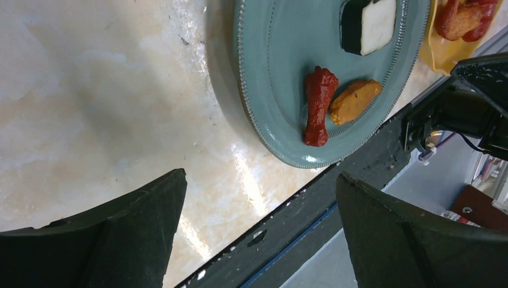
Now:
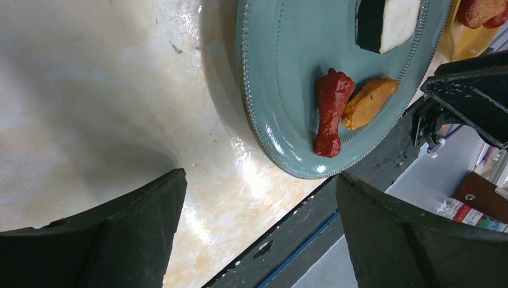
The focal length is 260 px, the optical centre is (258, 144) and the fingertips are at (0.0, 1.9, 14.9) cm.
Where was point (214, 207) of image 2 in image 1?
[212, 188]
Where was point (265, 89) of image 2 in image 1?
[258, 79]
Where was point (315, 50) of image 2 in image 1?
[303, 50]
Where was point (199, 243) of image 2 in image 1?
[198, 222]
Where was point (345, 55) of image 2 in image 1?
[331, 57]
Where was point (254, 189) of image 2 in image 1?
[249, 176]
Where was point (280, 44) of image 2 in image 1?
[271, 41]
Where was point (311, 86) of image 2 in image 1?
[300, 82]
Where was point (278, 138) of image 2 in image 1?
[271, 126]
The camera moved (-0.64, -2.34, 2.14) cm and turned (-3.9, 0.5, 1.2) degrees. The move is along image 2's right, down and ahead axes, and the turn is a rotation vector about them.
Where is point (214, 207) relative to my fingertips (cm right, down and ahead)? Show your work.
Same point in image 1: (212, 188)
Lens distortion: small
With the camera's turn undone = (212, 188) rotated by (3.9, -0.5, -1.2) degrees = (211, 171)
Parallax in y = 171 − 207 = -36 px
Pixels from centre = 171 − 144 = 27 px
Depth = (focal length × move down − pixels from centre × move ahead) / parallax = (260 × (-2.34) − 27 × 2.14) / (-36) = (-608.4 − 57.78) / (-36) = -666.18 / (-36) = 18.5 cm
Right of the camera = (x − centre x) × depth / focal length = (214 − 258) × 18.5 / 260 = -3.1 cm
Down from the camera = (y − centre y) × depth / focal length = (207 − 144) × 18.5 / 260 = 4.5 cm
From the fingertips = (right, down, depth) − fingertips = (-3.1, 4.5, 18.5) − (0.0, 1.9, 14.9) = (-3.1, 2.6, 3.6) cm
If I closed now, would that point be between the fingertips? no
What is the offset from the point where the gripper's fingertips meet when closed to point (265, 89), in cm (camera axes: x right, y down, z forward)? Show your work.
Same point in image 1: (258, 79)
Lens distortion: small
With the camera's turn undone = (258, 79) rotated by (3.9, -0.5, -1.2) degrees = (254, 60)
Parallax in y = 60 − 89 = -29 px
Pixels from centre = 60 − 144 = -84 px
Depth = (focal length × move down − pixels from centre × move ahead) / parallax = (260 × (-2.34) − (-84) × 2.14) / (-29) = (-608.4 − (-179.76)) / (-29) = -428.64 / (-29) = 14.8 cm
Right of the camera = (x − centre x) × depth / focal length = (265 − 258) × 14.8 / 260 = 0.4 cm
Down from the camera = (y − centre y) × depth / focal length = (89 − 144) × 14.8 / 260 = -3.1 cm
From the fingertips = (right, down, depth) − fingertips = (0.4, -3.1, 14.8) − (0.0, 1.9, 14.9) = (0.4, -5.0, -0.1) cm
If I closed now, would that point be between the fingertips? no
